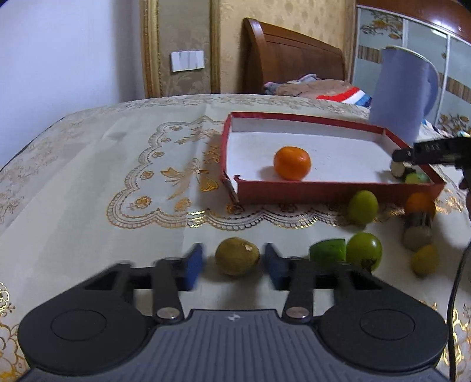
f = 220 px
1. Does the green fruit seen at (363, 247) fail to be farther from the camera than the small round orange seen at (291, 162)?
yes
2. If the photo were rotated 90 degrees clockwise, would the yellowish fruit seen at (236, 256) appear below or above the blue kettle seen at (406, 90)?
above
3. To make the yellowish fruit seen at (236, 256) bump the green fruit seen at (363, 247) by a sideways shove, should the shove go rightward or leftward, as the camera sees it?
rightward
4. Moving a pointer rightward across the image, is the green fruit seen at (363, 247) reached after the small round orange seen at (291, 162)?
yes
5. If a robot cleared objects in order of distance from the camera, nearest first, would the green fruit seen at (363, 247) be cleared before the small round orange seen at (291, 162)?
yes
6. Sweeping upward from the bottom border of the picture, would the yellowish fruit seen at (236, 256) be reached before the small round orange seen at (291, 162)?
yes
